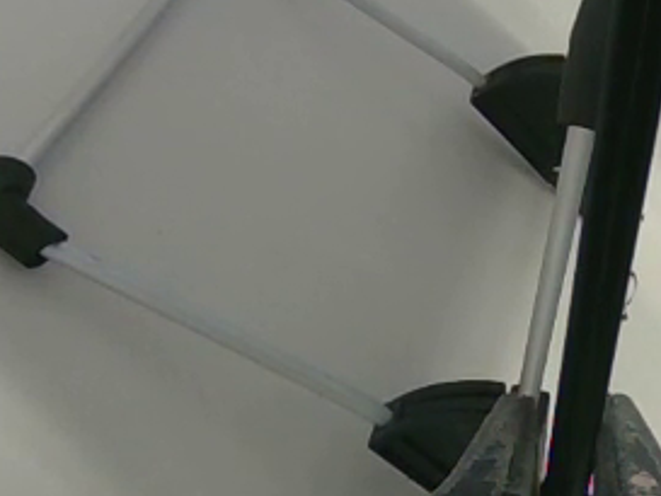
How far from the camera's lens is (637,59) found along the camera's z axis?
0.294 ft

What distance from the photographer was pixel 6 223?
0.237 m

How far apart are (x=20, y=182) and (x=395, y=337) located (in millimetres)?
100

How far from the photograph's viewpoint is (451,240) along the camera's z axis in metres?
0.324

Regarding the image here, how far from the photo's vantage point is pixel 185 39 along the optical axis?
1.003ft

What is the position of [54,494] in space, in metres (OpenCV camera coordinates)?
(-0.050, 0.047, 0.213)

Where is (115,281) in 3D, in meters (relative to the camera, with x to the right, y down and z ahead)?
(-0.045, 0.008, 0.246)

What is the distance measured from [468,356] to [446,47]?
0.440 ft

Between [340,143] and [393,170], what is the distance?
19mm

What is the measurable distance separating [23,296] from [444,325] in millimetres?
115

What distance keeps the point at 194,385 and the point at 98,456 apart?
0.029m

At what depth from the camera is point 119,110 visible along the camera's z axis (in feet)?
0.912

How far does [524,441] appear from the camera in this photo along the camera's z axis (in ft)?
0.385

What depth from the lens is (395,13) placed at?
0.375m

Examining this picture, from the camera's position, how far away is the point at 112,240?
0.254 metres

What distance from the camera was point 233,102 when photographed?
30.2cm

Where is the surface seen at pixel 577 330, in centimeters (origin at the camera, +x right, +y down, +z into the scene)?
(2.6, 0.9, 10.8)
